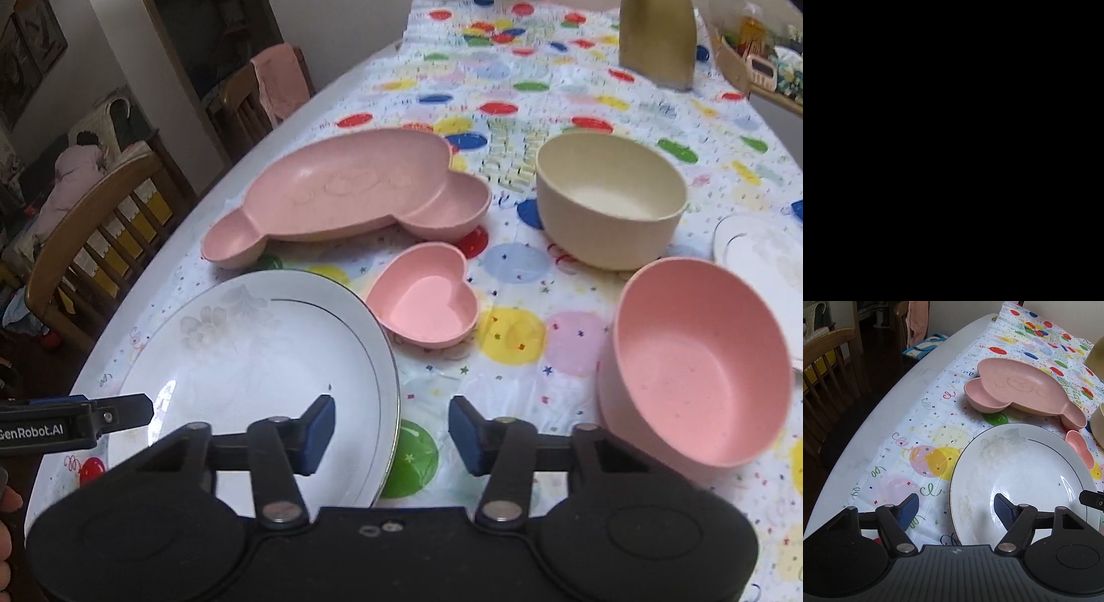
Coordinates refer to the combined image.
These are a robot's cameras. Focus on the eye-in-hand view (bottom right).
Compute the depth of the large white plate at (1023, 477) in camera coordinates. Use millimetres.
212 mm.
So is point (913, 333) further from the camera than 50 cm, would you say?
Yes.
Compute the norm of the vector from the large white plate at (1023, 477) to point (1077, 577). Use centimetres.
18.5 cm.
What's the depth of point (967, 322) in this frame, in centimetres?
87.3 cm.
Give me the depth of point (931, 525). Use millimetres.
169 mm.
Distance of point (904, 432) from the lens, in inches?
9.0 in.
